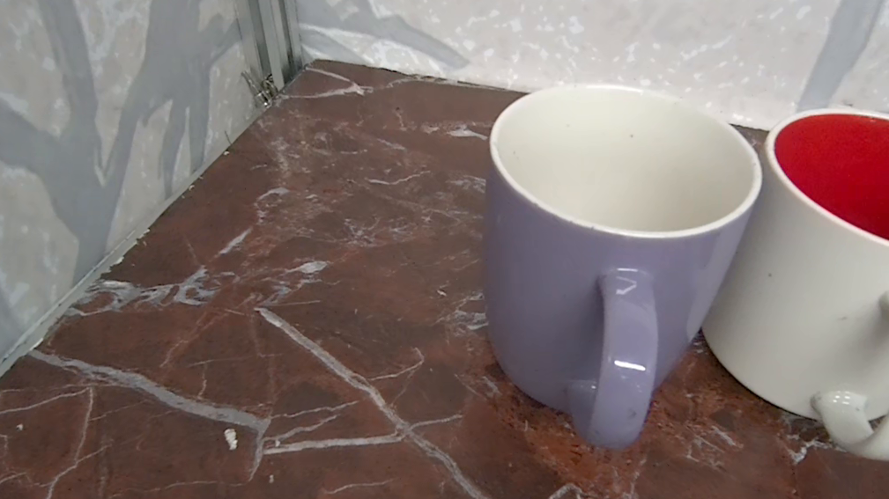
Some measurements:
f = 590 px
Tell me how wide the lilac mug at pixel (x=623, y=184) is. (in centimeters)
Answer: 7.6 centimeters
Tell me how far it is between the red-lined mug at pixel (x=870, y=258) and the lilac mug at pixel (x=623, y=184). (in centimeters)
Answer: 9.0 centimeters
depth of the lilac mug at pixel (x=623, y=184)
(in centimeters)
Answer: 23.7 centimeters
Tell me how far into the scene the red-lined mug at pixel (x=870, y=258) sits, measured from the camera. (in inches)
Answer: 6.9 inches
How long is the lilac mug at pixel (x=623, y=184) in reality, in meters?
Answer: 0.114 meters
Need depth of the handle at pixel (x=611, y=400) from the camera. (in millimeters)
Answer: 157 millimeters
